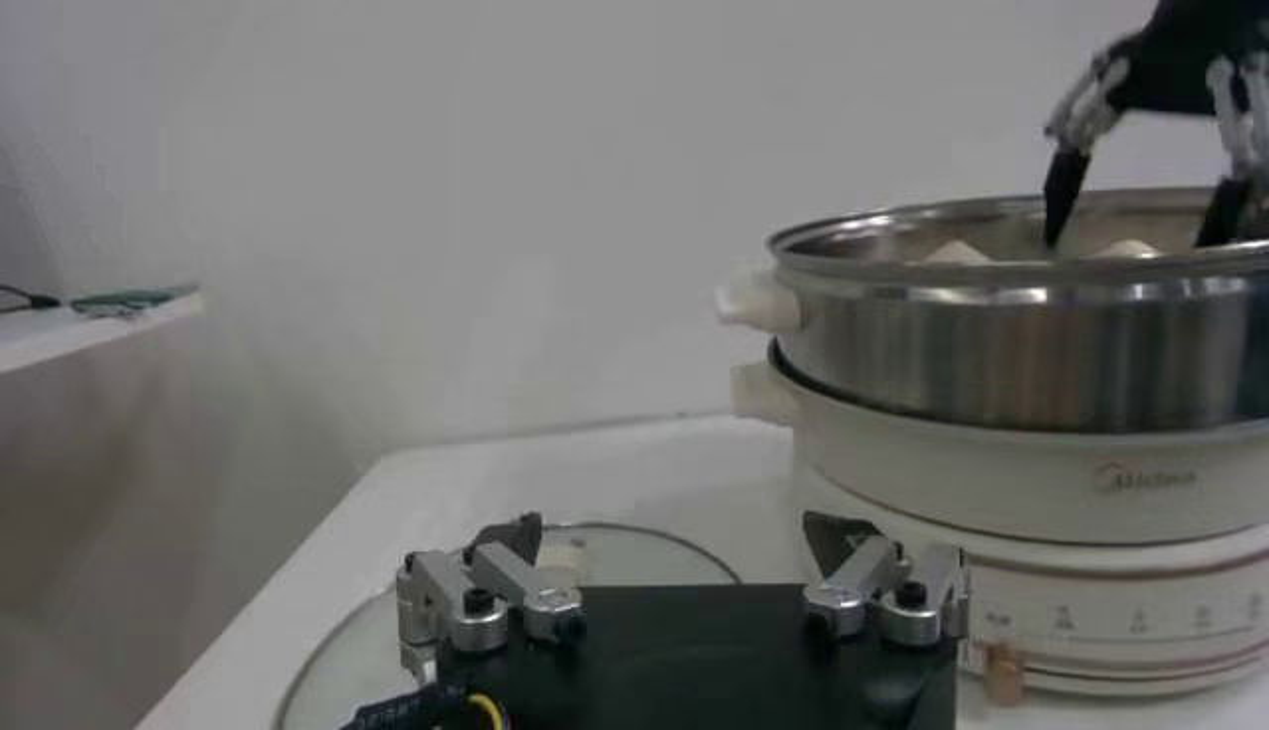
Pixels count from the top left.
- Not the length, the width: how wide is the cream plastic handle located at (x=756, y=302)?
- Approx. 4.8 centimetres
